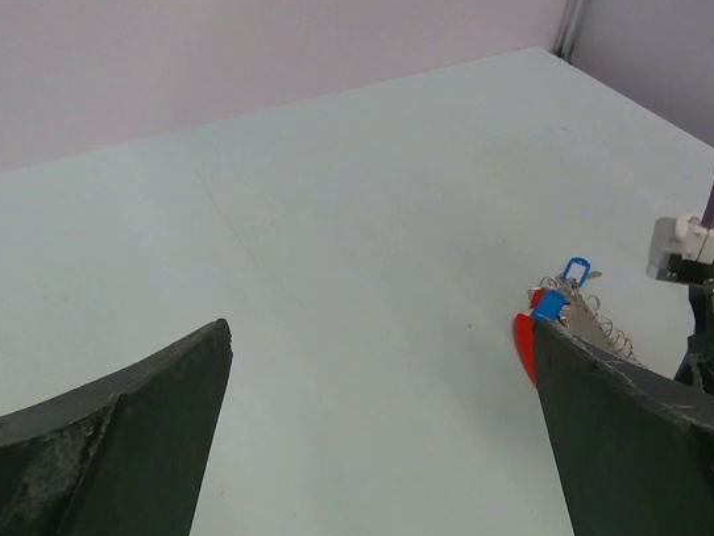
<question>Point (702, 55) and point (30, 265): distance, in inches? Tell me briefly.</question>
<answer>The 3D distance between point (702, 55) and point (30, 265) comes to 37.1 inches.</answer>
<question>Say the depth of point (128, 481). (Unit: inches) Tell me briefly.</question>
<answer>Along the camera's viewing axis, point (128, 481) is 3.7 inches out.</answer>
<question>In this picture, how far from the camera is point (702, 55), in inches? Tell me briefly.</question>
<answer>From the viewpoint of this photo, point (702, 55) is 29.9 inches away.</answer>
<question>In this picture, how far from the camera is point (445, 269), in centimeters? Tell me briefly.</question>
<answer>From the viewpoint of this photo, point (445, 269) is 53.5 centimeters away.</answer>
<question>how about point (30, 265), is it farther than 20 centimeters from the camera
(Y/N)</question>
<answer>Y.</answer>
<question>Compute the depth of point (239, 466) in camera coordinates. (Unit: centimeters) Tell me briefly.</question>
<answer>Point (239, 466) is at a depth of 38.4 centimeters.</answer>
